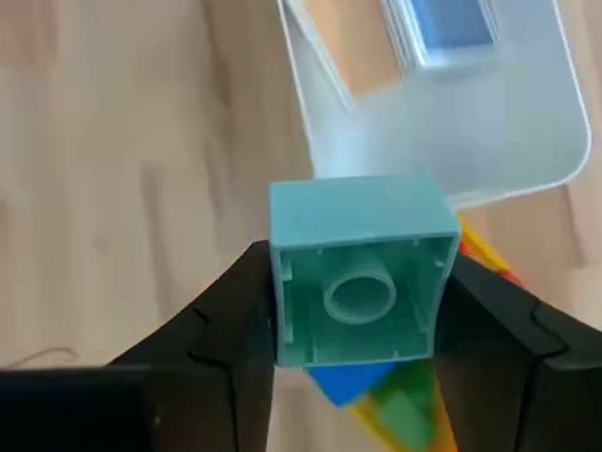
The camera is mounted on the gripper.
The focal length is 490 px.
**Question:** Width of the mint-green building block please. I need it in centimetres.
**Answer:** 3.0

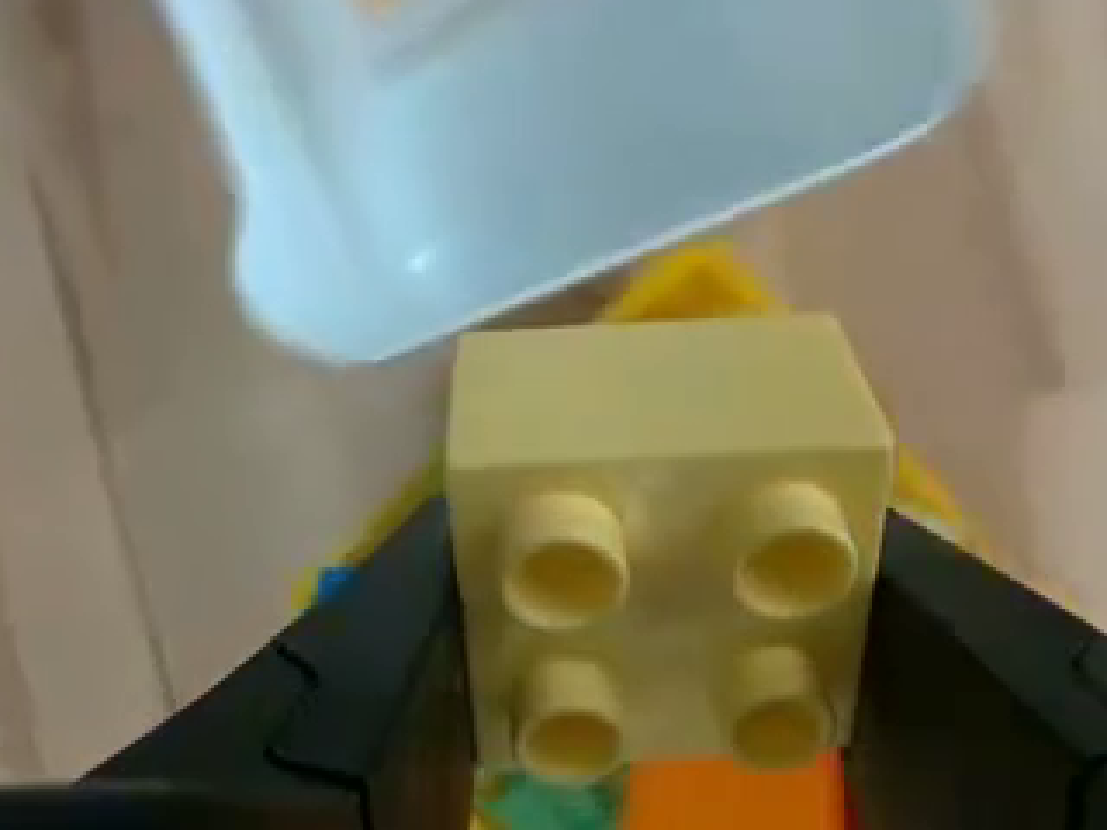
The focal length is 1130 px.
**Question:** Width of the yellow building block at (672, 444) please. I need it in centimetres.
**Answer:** 3.1

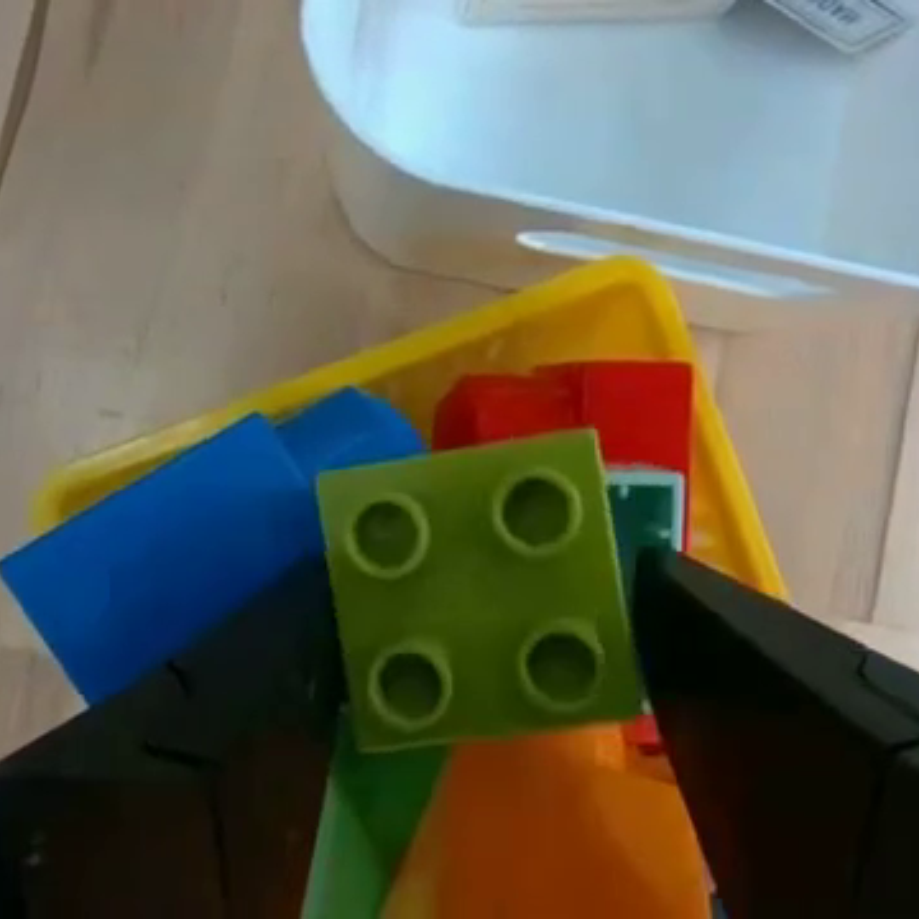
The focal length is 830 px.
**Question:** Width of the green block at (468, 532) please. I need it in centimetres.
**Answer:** 3.0

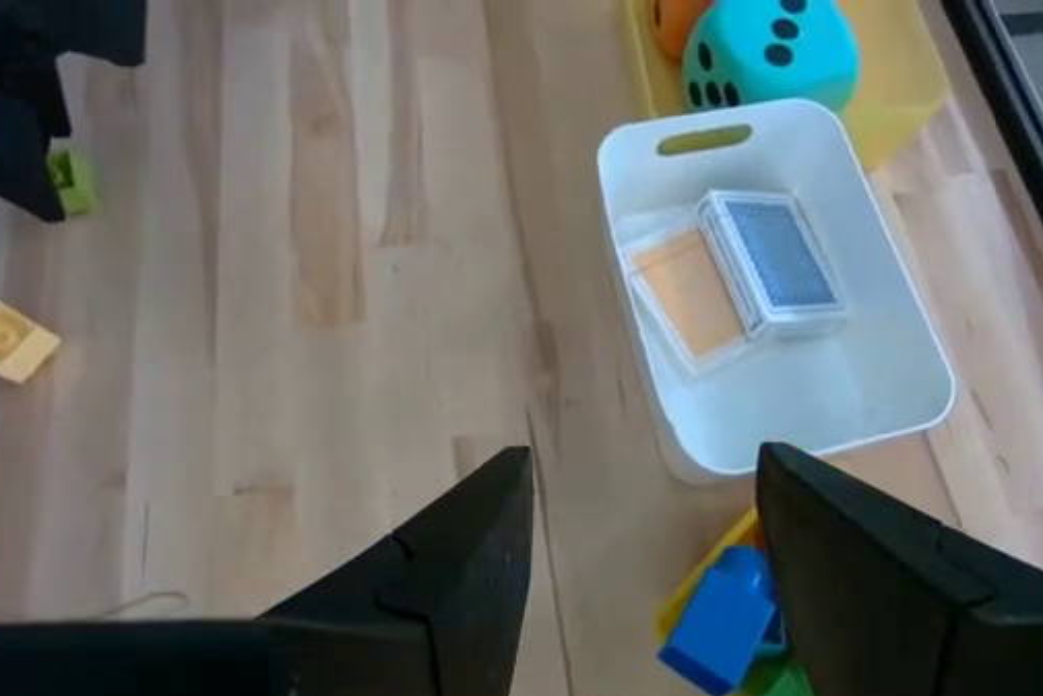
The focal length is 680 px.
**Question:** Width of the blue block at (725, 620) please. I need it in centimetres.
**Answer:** 3.2

